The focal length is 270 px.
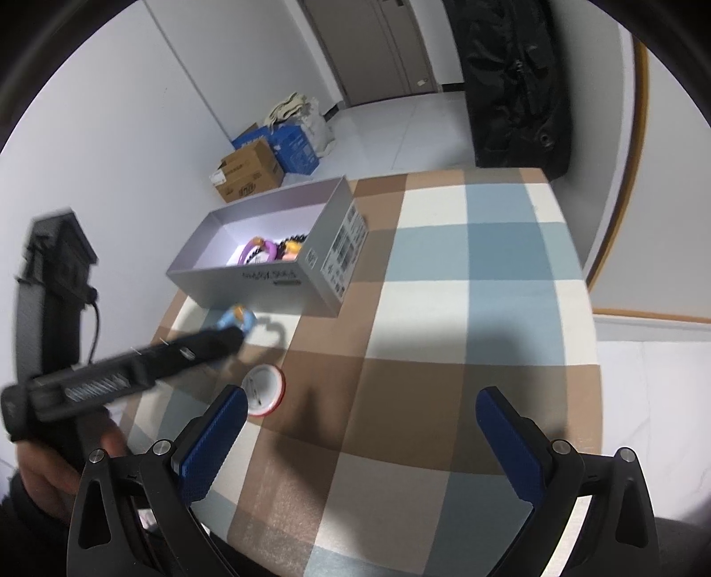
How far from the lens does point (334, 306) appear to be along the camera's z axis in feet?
0.646

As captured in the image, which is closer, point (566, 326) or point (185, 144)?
point (566, 326)

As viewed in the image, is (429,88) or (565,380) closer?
(565,380)

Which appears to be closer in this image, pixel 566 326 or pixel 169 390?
pixel 566 326

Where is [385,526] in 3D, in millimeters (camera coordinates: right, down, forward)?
(12, 115, 110)

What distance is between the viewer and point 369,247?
233mm

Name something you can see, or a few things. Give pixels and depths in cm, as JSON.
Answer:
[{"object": "checked tablecloth", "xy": [465, 310], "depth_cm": 16.8}]

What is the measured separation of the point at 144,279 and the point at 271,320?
37.96 inches

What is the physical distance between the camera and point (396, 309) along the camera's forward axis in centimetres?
18.8

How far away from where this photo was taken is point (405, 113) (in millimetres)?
1532

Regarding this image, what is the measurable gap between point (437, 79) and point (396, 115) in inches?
26.18

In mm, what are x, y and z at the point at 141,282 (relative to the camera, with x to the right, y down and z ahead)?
(-844, -101, 789)

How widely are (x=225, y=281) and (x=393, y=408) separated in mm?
157

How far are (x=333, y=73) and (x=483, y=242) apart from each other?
252.2 centimetres

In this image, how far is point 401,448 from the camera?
0.135 m

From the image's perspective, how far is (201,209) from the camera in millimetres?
1008

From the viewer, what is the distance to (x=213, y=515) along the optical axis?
0.133 metres

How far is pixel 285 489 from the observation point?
13.8cm
